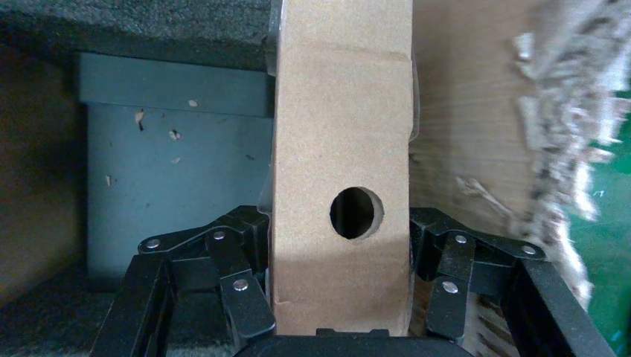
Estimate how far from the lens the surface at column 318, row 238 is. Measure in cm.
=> Measured from the camera, the surface at column 318, row 238 is 11.7 centimeters away.
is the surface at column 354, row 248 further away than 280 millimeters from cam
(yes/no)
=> no
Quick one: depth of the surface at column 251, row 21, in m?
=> The range from the camera to the surface at column 251, row 21 is 0.216 meters.
